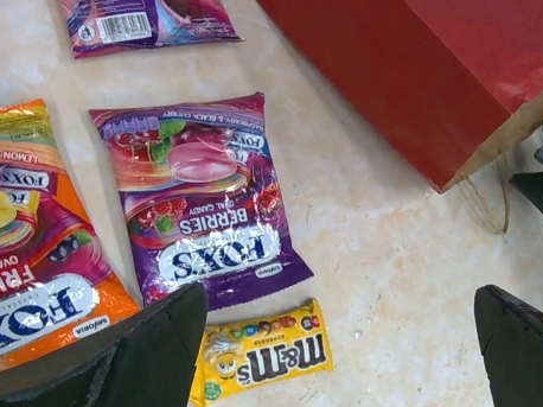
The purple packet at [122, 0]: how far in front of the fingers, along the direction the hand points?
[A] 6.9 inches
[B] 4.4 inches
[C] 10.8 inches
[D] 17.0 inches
C
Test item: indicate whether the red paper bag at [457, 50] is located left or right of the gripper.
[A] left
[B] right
B
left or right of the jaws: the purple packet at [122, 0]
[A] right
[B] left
B
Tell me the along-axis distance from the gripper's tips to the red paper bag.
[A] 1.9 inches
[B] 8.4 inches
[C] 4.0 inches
B
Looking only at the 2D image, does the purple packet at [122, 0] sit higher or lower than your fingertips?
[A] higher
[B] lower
A
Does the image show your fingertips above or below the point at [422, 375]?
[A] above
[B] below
A
